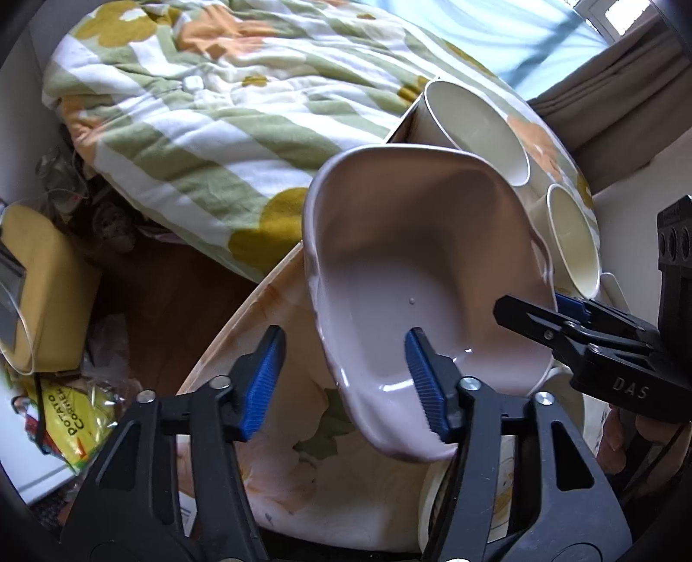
What's the camera depth reading for the spot at pixel 325,487?
Options: 2.5 inches | 4.7 inches
4.7 inches
I want the one farther from the camera, the spot at pixel 388,119 or the spot at pixel 401,489.
Options: the spot at pixel 388,119 | the spot at pixel 401,489
the spot at pixel 388,119
Camera-to-spot at pixel 218,317 range?
Options: 59.7 inches | 114.7 inches | 31.0 inches
31.0 inches
Kindly provide the distance between the spot at pixel 401,489 and the spot at pixel 181,303.
Options: 16.0 inches | 34.1 inches
34.1 inches
In the actual world, the spot at pixel 388,119 is how far from the spot at pixel 521,73?
Options: 41.8 inches | 83.5 inches
41.8 inches
Find out if the spot at pixel 328,242 is farther than 3 inches from the camera
Options: Yes | No
Yes
camera to the spot at pixel 521,73 distance pls
Options: 15.1 inches | 7.0 inches | 32.5 inches | 3.3 inches
32.5 inches
